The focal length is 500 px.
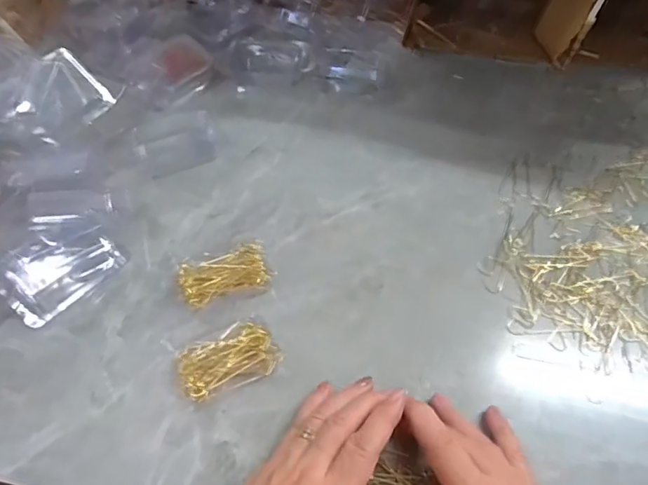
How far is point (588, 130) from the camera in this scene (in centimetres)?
54.4

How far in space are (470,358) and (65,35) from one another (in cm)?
57.9

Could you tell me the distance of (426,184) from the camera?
48.3 centimetres

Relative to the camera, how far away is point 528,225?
455 mm

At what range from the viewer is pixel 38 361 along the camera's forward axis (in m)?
0.38

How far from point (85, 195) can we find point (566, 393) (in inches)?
17.11

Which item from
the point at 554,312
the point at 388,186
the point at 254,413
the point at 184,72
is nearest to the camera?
the point at 254,413

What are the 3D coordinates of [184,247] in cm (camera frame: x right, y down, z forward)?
(-12.3, 0.4, 43.8)

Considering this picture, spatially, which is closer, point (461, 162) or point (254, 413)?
point (254, 413)

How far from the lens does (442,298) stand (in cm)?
40.6

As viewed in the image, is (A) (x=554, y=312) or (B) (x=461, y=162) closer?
(A) (x=554, y=312)

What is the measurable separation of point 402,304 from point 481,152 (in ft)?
0.67

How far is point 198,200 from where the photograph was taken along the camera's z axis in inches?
18.60

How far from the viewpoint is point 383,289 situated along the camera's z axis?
1.349 feet

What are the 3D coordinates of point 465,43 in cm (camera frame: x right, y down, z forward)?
(17.4, -24.5, 61.3)

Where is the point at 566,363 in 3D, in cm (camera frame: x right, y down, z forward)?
(18.5, 9.2, 37.8)

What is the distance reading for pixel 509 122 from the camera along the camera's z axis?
53.8cm

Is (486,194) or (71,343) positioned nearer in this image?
(71,343)

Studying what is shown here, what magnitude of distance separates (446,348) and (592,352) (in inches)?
4.46

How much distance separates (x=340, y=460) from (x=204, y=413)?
4.54 inches

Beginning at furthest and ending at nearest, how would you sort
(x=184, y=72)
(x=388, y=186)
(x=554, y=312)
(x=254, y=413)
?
(x=184, y=72) → (x=388, y=186) → (x=554, y=312) → (x=254, y=413)

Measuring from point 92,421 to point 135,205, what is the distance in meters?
0.20

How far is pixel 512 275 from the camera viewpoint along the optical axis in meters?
0.42
